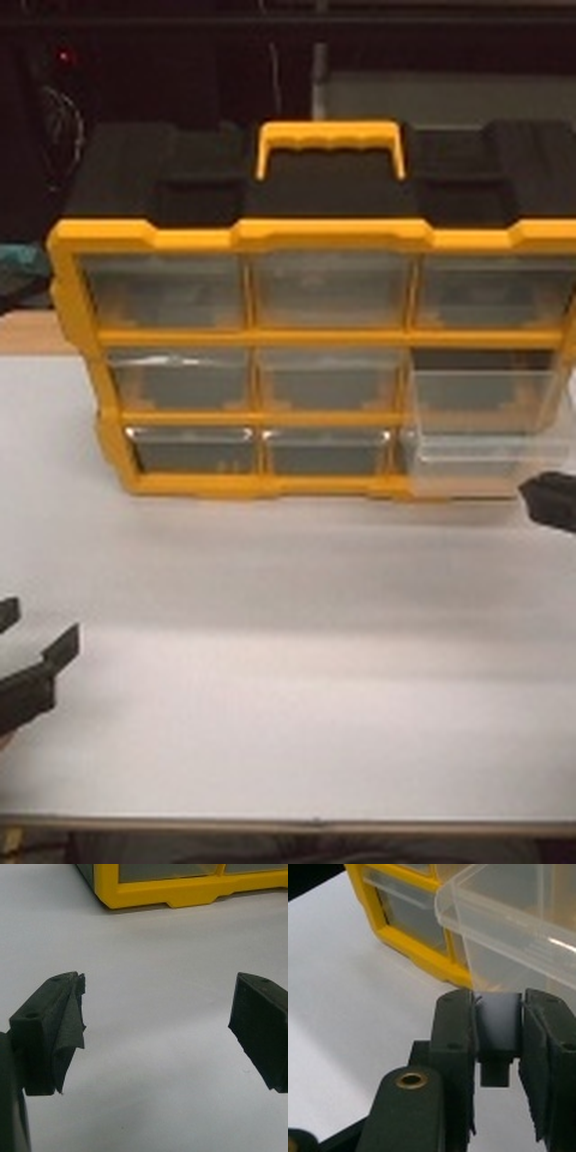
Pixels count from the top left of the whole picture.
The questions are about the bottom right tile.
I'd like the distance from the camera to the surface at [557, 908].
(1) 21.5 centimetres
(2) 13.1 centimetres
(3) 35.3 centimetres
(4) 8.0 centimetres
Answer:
(1)
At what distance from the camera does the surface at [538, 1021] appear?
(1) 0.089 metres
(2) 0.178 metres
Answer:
(1)
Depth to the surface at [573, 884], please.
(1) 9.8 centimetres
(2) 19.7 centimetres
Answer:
(2)
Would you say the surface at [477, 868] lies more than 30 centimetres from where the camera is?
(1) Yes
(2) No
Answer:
(2)
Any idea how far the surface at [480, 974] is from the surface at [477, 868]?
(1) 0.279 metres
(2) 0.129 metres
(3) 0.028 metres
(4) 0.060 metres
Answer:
(4)
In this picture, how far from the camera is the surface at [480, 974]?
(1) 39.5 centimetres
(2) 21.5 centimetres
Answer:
(2)
